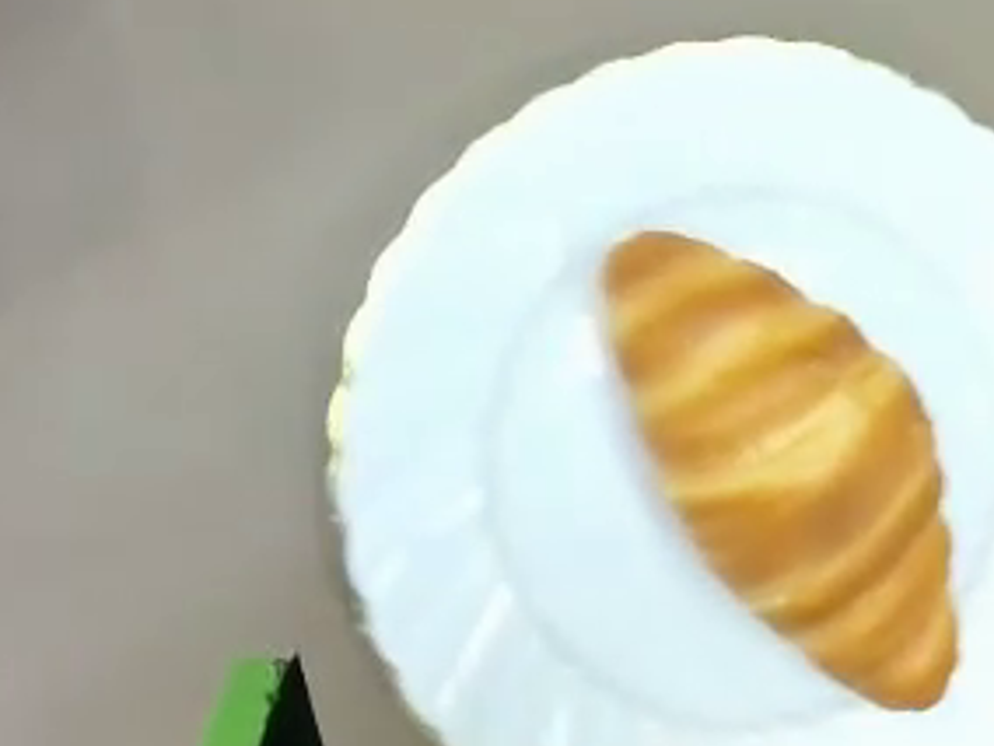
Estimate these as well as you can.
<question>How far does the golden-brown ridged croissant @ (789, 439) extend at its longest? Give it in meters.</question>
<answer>0.138 m</answer>
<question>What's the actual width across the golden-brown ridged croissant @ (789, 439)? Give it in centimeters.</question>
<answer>6.5 cm</answer>
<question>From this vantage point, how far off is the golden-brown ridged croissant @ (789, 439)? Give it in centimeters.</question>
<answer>29.9 cm</answer>
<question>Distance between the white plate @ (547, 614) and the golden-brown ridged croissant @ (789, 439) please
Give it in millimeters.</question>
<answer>80 mm</answer>
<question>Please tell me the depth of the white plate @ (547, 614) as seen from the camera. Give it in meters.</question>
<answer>0.326 m</answer>
